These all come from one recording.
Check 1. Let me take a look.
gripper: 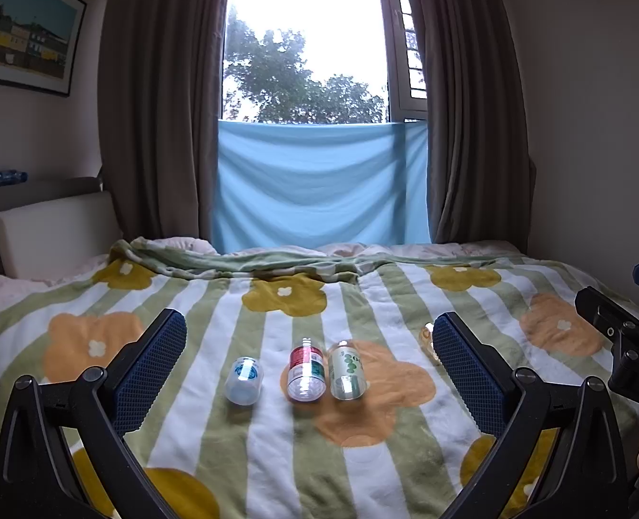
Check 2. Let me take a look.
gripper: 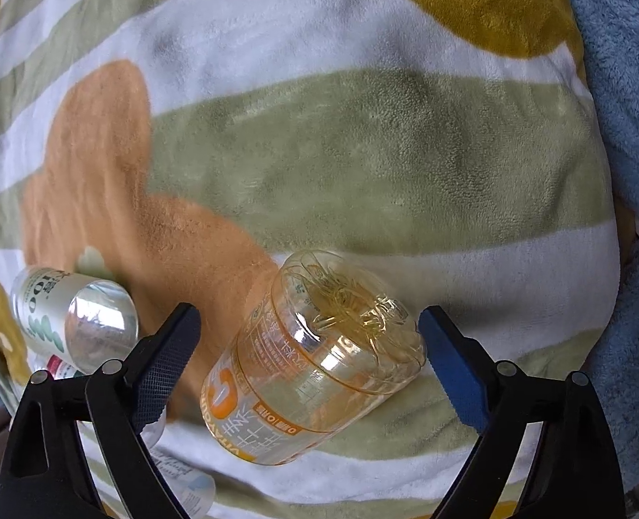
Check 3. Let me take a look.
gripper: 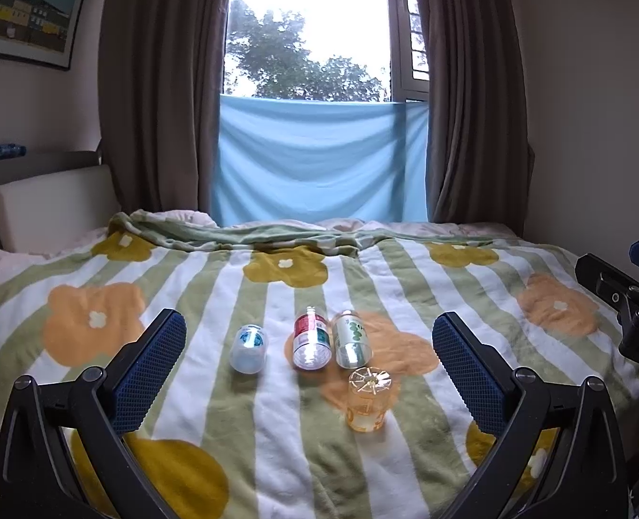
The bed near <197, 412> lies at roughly 35 cm from the camera.
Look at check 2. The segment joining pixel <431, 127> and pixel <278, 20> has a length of 8 cm.
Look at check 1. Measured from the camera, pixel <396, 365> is 54 cm away.
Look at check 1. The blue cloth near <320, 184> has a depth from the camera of 136 cm.
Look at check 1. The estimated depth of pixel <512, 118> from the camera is 112 cm.
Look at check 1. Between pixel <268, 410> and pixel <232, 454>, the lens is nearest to pixel <232, 454>.
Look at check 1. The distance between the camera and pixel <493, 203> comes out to 128 cm.
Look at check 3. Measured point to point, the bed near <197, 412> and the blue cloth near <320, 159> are 122 cm apart.
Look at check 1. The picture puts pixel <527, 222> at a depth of 122 cm.
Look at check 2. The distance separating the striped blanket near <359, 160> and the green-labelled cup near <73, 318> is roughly 16 cm.
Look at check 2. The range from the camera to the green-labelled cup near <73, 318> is 12 cm.
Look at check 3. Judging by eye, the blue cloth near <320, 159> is 134 cm from the camera.
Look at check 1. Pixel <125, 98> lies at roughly 96 cm from the camera.
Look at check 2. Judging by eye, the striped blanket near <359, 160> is 10 cm from the camera.
